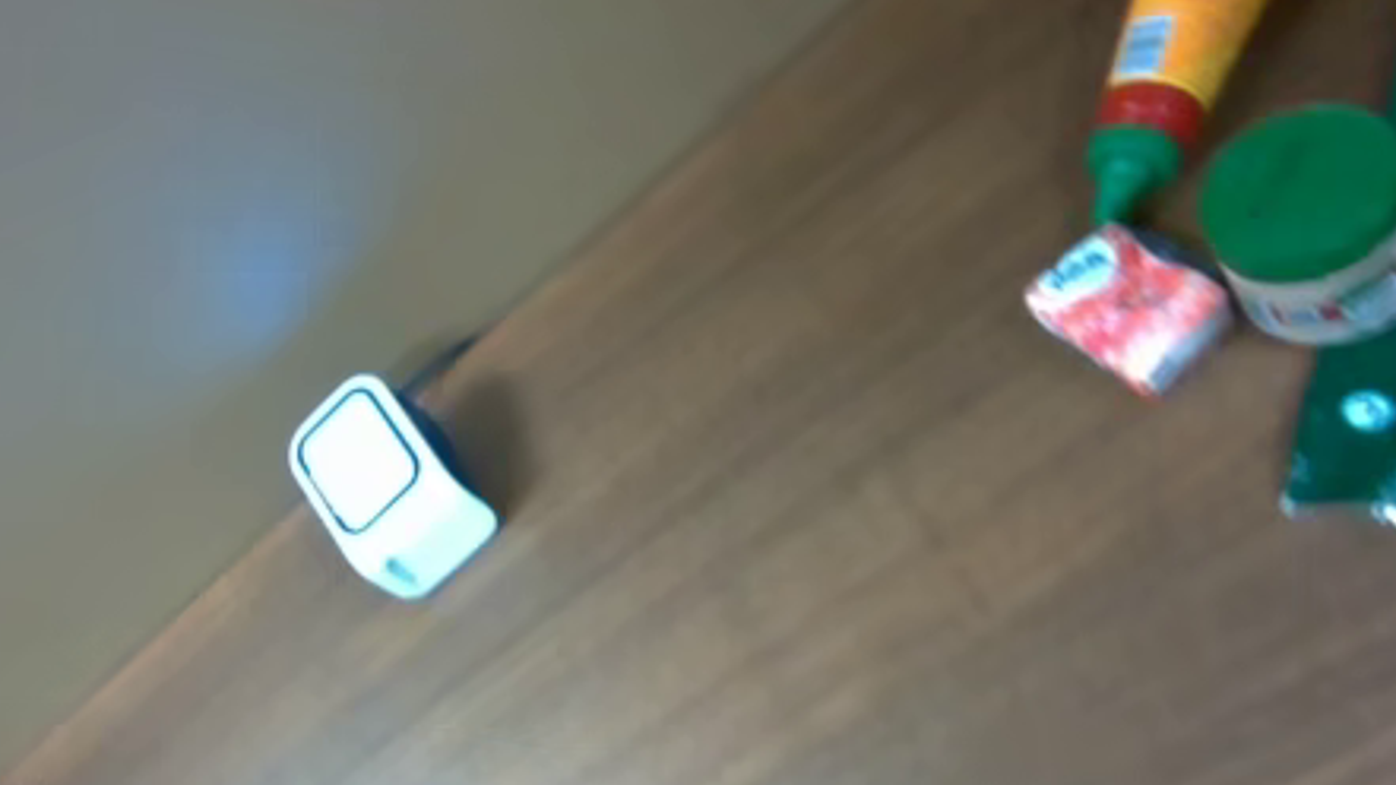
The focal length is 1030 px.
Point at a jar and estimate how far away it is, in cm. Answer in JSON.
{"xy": [1312, 197], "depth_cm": 39.0}
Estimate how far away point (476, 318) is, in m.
0.748
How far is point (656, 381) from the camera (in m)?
0.656
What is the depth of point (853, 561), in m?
0.536
